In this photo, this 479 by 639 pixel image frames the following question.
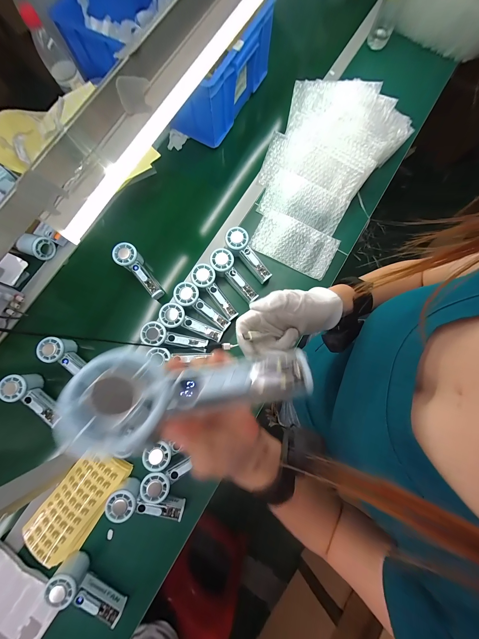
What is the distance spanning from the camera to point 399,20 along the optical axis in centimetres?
67.8

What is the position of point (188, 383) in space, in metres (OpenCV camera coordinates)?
(-0.034, 0.042, 0.146)

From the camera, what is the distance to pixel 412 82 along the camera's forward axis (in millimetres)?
783

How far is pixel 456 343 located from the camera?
0.565ft

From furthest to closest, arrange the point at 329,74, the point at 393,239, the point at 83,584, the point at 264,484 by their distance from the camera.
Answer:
the point at 393,239 > the point at 329,74 > the point at 83,584 > the point at 264,484

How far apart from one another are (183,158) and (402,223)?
1369mm

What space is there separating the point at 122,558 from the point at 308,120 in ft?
3.790

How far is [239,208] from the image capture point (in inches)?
26.59

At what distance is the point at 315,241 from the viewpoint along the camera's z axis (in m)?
0.601

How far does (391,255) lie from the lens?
4.514 feet

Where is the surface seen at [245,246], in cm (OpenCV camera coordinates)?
(1.5, -17.9, 55.1)

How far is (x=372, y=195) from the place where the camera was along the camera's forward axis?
63.2 cm

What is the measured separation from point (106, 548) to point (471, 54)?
1.700 metres

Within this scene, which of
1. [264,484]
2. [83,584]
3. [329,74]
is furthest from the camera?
[329,74]

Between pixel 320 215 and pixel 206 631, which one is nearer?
pixel 320 215

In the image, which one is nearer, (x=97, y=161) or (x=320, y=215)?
(x=97, y=161)

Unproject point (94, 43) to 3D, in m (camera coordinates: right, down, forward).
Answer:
(-0.363, -0.688, 0.558)

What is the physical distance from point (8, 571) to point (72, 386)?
2.283 ft

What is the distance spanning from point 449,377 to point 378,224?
1555 millimetres

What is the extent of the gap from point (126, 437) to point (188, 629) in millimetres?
1127

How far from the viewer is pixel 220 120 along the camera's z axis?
2.012 ft

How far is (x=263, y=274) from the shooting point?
1.835 feet

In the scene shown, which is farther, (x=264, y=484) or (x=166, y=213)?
(x=166, y=213)
